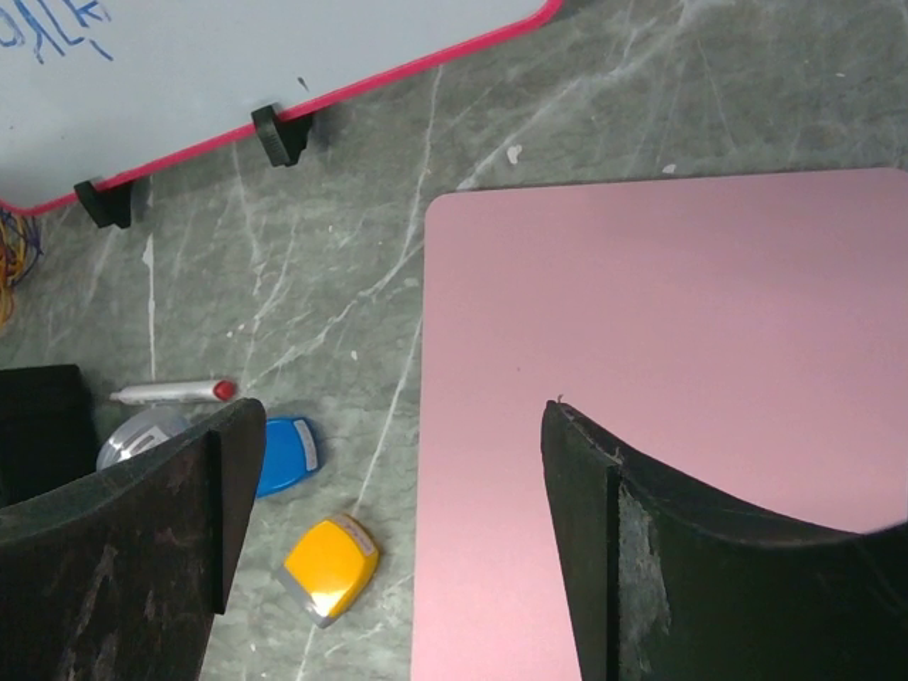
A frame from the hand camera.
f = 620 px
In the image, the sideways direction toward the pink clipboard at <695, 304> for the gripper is right.
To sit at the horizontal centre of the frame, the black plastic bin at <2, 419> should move right.
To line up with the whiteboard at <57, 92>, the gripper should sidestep left.
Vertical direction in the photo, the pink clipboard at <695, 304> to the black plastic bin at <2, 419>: down.
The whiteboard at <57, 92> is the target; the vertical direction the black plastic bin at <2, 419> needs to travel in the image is up.
